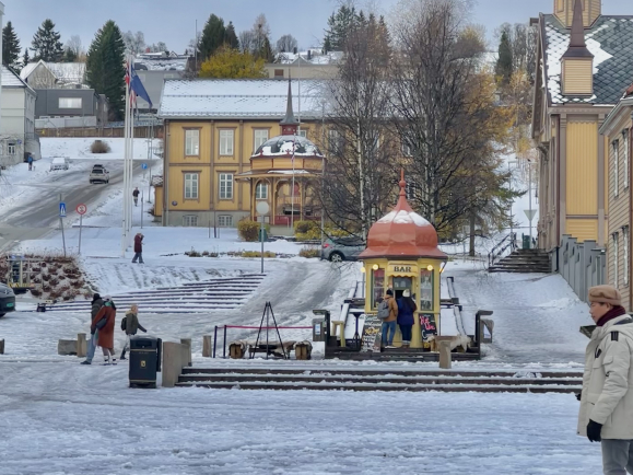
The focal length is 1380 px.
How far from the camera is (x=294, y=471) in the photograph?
14.0 metres

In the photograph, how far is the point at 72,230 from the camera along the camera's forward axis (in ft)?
234

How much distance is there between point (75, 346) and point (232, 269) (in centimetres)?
2203

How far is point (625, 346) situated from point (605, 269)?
33.7m

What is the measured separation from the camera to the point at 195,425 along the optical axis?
18.4 meters

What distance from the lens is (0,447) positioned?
15.7 m

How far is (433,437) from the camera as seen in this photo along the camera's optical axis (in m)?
17.1

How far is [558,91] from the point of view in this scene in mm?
53183

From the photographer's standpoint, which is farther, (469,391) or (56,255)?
(56,255)

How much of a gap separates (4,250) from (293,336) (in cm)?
2637

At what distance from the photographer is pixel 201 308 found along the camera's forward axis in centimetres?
4710

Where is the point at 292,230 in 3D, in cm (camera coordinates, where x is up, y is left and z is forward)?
(39, 132, 7581)

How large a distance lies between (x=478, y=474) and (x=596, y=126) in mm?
40329

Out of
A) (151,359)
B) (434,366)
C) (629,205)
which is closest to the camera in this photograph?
(151,359)

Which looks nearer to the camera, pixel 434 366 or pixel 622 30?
pixel 434 366

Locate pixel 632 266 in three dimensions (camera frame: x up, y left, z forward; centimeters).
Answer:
(-78, -848, 3697)

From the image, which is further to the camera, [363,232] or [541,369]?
[363,232]

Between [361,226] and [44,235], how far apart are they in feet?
70.7

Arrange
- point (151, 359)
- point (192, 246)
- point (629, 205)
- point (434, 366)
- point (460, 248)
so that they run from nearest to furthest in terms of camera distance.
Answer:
point (151, 359), point (434, 366), point (629, 205), point (192, 246), point (460, 248)

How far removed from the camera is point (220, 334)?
39.3 metres

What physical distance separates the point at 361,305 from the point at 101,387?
60.4 feet

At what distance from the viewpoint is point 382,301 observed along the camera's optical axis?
1312 inches

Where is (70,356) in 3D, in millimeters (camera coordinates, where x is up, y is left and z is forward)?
(-2903, 6020, 33688)
